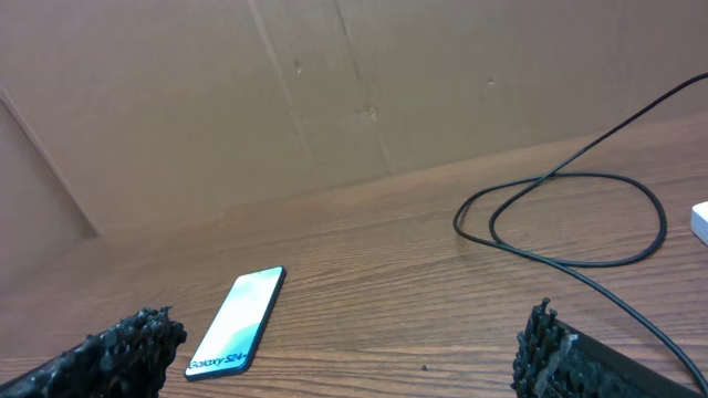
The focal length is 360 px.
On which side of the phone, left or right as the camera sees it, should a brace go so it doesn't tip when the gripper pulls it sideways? Right.
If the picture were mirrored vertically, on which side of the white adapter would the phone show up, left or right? Left.
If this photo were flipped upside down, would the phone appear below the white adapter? No.
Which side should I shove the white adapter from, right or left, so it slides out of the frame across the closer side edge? Left.
